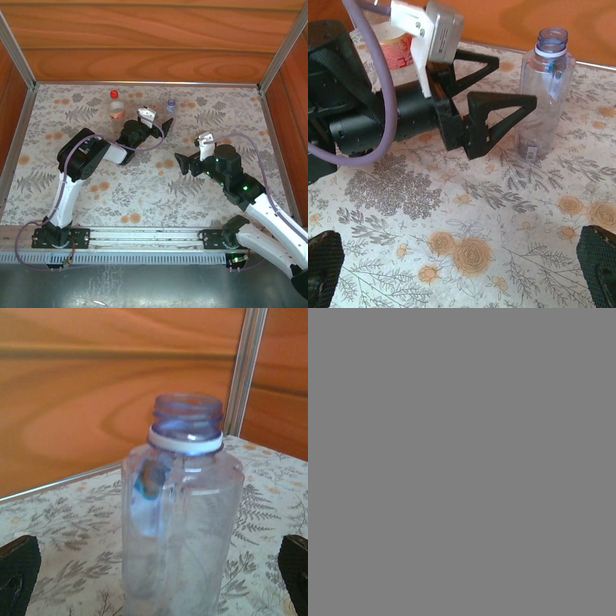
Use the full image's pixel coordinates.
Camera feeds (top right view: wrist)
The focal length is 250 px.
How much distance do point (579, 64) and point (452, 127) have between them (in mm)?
409

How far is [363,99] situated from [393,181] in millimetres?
192

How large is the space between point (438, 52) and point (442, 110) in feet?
0.160

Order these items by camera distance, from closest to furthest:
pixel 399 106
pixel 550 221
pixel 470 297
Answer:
pixel 399 106
pixel 470 297
pixel 550 221

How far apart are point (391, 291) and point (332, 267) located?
22.8 cm

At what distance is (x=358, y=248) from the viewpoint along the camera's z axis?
316 millimetres

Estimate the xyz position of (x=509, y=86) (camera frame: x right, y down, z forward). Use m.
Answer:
(0.093, -0.132, 0.496)

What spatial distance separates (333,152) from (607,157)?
363 millimetres

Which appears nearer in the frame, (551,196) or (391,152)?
(551,196)

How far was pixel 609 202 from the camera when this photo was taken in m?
0.324

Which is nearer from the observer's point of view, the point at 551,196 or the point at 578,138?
the point at 551,196

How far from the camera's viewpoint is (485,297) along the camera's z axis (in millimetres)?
268

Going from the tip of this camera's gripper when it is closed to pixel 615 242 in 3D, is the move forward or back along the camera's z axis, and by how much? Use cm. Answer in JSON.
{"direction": "back", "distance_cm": 2.0}

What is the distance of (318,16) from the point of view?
71.0 cm

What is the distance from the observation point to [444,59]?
0.218 m

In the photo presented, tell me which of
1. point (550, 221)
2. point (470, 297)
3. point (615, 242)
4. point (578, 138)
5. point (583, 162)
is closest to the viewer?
point (615, 242)

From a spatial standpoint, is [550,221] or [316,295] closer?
[316,295]

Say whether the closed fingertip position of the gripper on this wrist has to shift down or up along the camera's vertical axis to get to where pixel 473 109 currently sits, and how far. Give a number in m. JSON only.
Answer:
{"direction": "up", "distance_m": 0.074}

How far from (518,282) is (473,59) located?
10.09 inches

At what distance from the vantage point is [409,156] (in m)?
0.407

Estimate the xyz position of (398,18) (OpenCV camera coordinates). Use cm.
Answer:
(-5.7, -12.1, 22.1)

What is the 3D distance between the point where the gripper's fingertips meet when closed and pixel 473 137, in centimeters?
16.5

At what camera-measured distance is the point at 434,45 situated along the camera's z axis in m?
0.206

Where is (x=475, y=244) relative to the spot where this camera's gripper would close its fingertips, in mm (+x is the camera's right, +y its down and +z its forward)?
(16, 78, 210)

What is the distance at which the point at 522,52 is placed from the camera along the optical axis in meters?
0.571

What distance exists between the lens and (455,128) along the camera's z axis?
0.244m

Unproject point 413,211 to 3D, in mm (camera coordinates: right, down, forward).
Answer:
(-67, 79, 343)
